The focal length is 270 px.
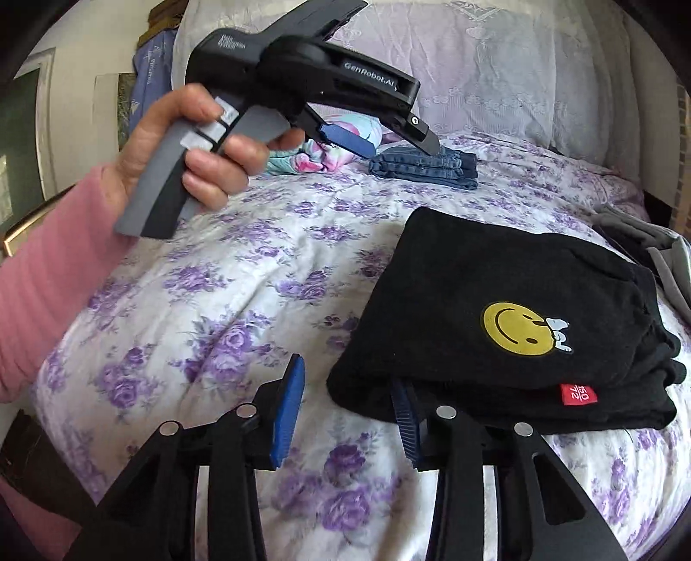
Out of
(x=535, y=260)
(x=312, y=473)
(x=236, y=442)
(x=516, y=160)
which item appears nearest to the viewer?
(x=236, y=442)

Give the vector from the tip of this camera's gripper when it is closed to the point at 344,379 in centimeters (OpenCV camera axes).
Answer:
(-0.2, 0.2, -1.3)

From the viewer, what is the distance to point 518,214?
14.97 inches

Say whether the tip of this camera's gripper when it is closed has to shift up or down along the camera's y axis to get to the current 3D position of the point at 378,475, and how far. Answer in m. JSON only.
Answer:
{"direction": "down", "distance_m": 0.042}

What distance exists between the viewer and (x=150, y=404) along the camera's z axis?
0.372 ft

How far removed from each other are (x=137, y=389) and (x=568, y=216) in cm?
71.2

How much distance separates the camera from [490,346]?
0.352 feet

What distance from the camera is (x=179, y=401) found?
4.71 inches

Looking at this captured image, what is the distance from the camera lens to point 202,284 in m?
0.192

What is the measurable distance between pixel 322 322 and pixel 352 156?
1.722ft

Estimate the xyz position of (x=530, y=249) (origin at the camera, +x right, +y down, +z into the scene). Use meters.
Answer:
(0.148, -0.037, 0.176)

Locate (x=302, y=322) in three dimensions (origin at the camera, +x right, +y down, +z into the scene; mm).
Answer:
(-29, 18, 178)

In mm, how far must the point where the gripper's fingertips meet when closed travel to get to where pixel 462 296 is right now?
74

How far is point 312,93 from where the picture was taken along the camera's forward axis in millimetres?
122

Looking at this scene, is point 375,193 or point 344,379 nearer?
point 344,379

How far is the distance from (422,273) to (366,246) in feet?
0.362

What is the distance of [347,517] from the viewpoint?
0.081 metres

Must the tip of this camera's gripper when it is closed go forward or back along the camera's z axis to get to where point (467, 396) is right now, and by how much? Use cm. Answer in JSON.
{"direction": "back", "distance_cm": 3.2}

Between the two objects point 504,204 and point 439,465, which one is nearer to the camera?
point 439,465

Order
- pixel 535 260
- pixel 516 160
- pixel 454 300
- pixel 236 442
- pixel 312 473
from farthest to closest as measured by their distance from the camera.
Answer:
pixel 516 160 > pixel 535 260 > pixel 454 300 > pixel 312 473 > pixel 236 442

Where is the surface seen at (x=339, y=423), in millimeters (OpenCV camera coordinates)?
(-3, 62, 118)

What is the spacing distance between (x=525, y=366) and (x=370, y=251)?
0.628 ft

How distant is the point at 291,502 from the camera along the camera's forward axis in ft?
0.280

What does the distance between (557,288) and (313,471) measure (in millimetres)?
176

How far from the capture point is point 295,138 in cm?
15.9

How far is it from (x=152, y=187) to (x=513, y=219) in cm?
45.1

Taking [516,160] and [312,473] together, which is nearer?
[312,473]
